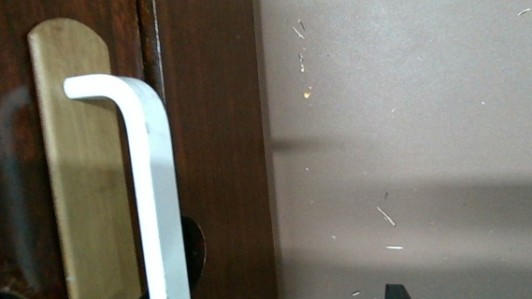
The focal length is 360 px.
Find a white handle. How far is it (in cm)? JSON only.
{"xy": [137, 101], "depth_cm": 11.7}
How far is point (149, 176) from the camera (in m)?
0.117
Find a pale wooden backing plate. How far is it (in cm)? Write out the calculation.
Location: (81, 140)
Edges: (50, 178), (122, 166)
Size in the image = √((122 - 50)² + (178 - 166)²) = 73 px
True size ≈ 2.6 cm
Depth = focal length × true size / size in the image = 360 × 2.6 / 73 = 12.8 cm
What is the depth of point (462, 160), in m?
0.229
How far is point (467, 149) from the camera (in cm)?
22.7
